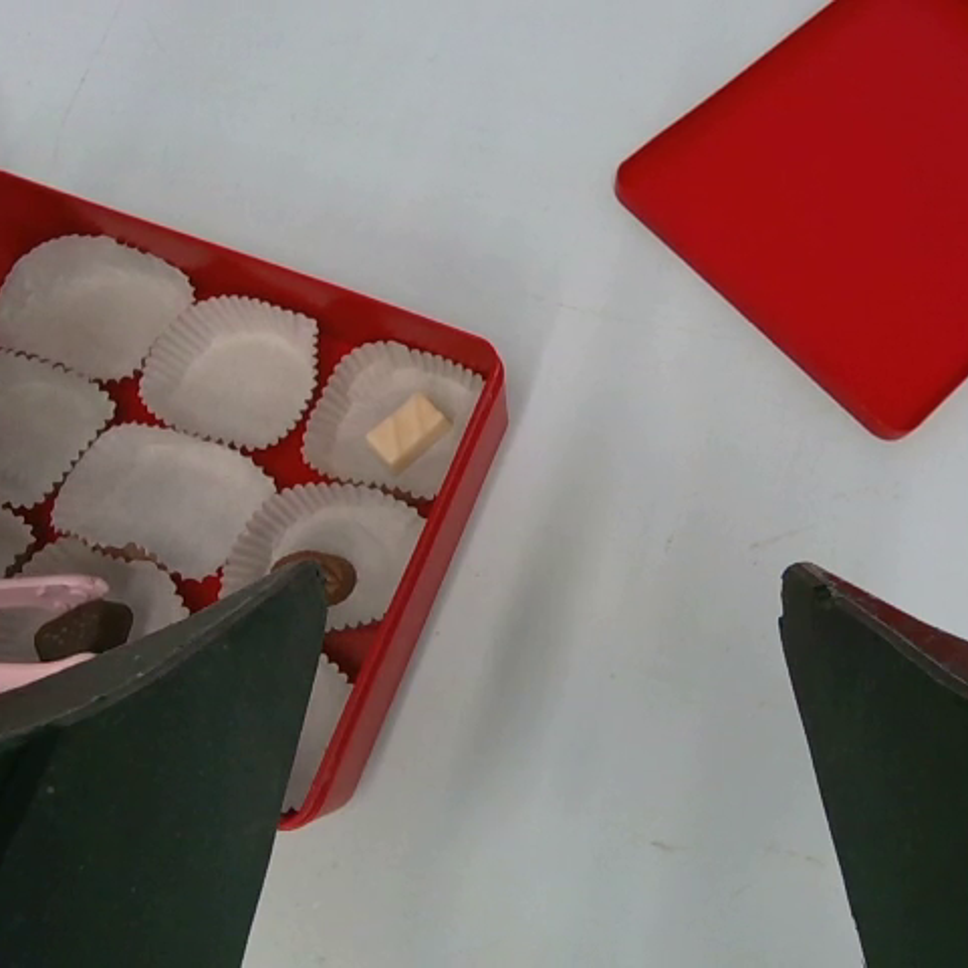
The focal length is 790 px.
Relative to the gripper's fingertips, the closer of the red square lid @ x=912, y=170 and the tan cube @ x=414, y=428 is the tan cube.
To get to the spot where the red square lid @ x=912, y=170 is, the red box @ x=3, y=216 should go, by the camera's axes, 44.2 cm right, 4.8 cm up and 6.9 cm forward.
